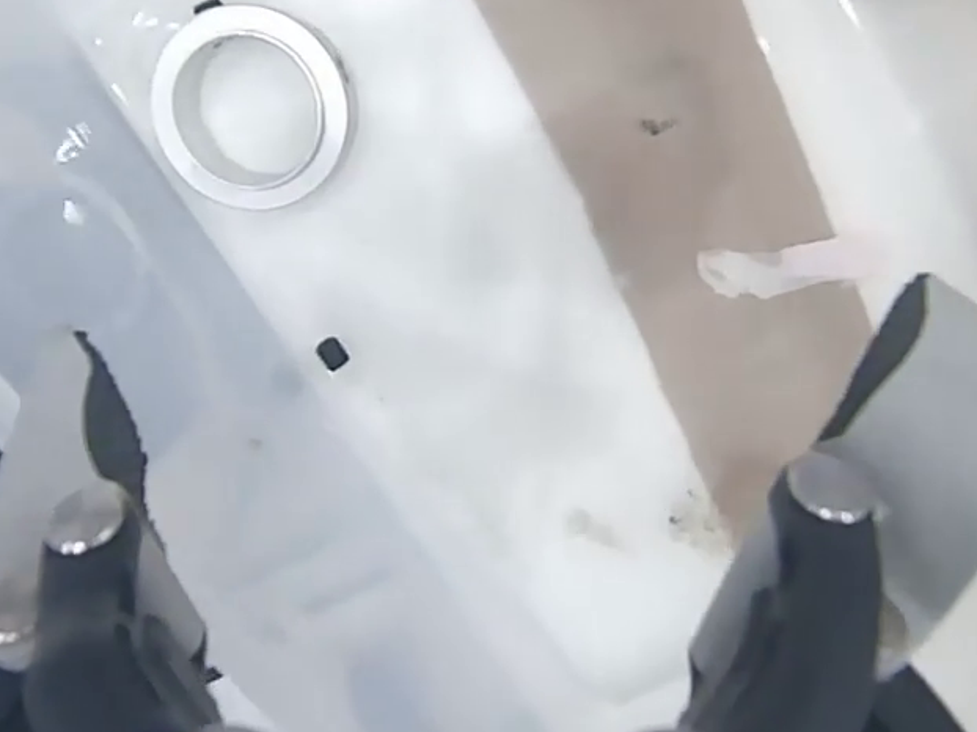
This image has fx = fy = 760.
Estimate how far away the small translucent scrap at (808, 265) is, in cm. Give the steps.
True span ≈ 4.9 cm
Edge pixels: (703, 279), (879, 256)
Apparent span = √((879 - 703)² + (279 - 256)²) = 177 px
Distance from the camera = focal length × true span / apparent span = 760 × 4.9 / 177 = 21.0 cm
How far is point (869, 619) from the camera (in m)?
0.073
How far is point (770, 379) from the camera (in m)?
0.217
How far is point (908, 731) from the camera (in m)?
0.079
